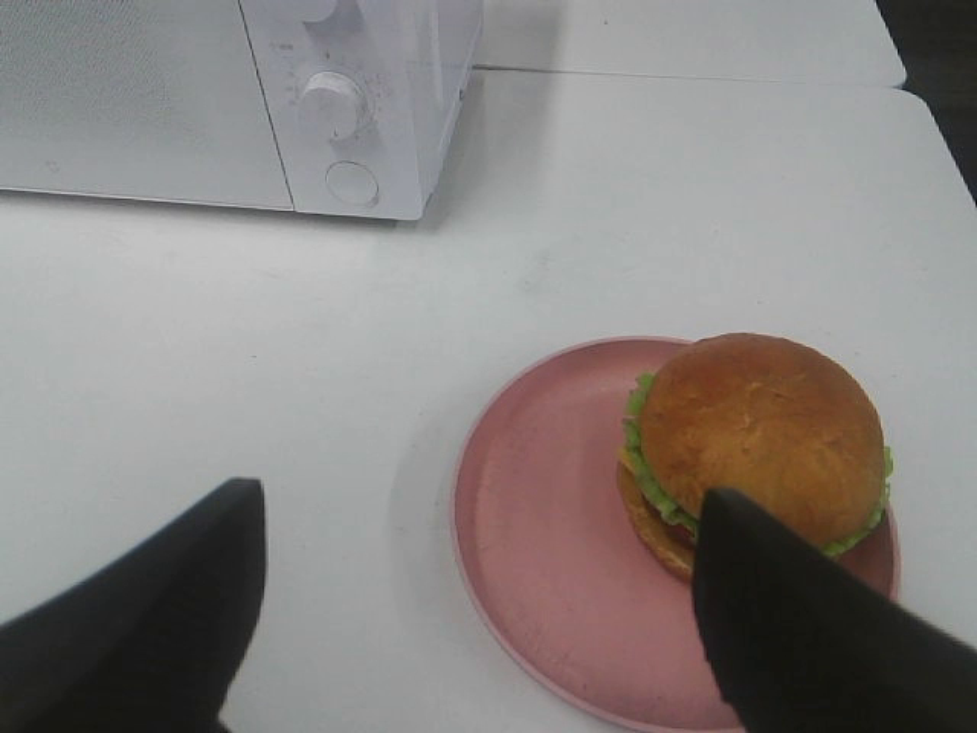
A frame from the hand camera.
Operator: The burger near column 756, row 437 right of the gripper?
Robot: yes
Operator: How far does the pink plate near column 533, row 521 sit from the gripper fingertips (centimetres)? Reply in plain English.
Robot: The pink plate near column 533, row 521 lies roughly 27.6 centimetres from the fingertips.
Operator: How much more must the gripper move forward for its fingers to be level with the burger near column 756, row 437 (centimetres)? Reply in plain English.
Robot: The burger near column 756, row 437 lies ahead of the gripper tips, along the gripper axis, by 16.9 centimetres.
